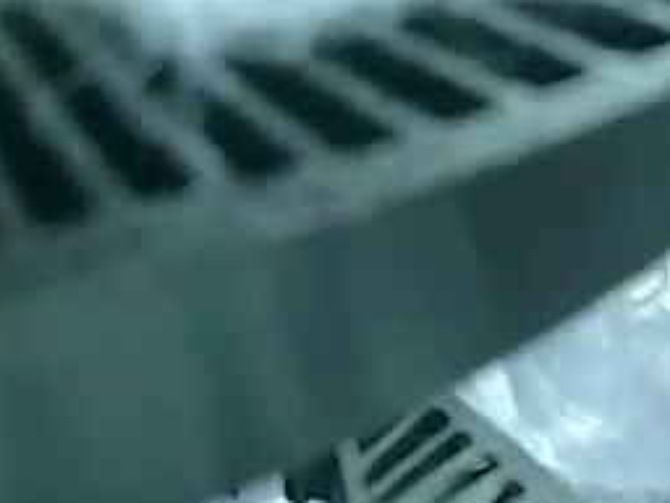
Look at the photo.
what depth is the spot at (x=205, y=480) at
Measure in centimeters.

5.2 centimeters

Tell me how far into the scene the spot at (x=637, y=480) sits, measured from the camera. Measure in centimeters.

24.5 centimeters

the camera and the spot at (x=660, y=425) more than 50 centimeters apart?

no

